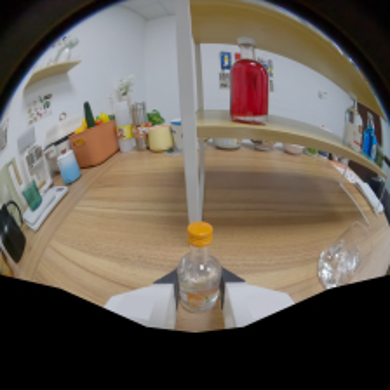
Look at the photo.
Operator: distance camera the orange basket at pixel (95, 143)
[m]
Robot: 0.435 m
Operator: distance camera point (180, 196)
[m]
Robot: 0.309 m
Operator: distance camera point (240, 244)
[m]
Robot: 0.205 m
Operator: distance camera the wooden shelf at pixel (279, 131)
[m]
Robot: 0.107 m
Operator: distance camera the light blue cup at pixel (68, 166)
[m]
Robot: 0.364 m
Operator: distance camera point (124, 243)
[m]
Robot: 0.213 m
